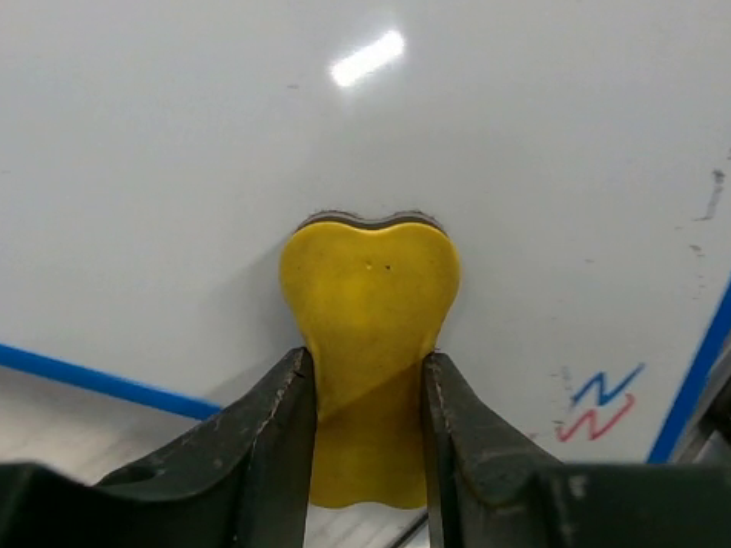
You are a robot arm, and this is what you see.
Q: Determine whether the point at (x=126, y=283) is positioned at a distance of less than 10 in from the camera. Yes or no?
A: Yes
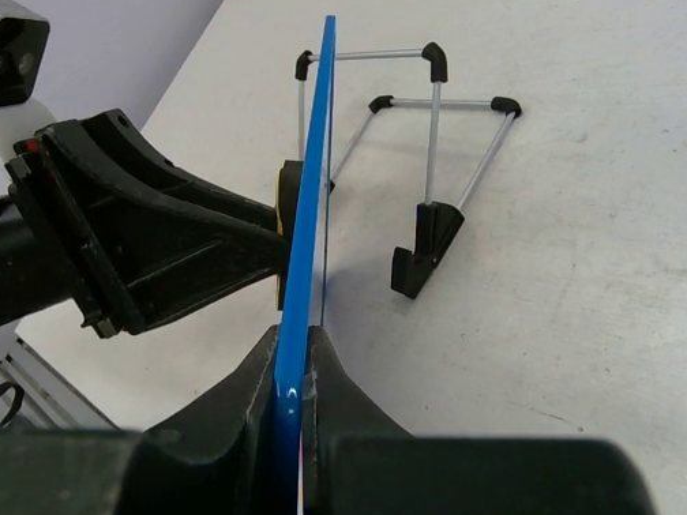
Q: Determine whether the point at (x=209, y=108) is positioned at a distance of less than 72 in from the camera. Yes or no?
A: Yes
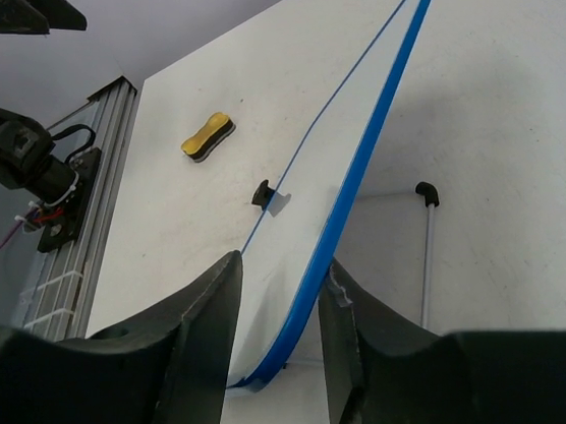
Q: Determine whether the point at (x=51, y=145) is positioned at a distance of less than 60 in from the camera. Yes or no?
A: Yes
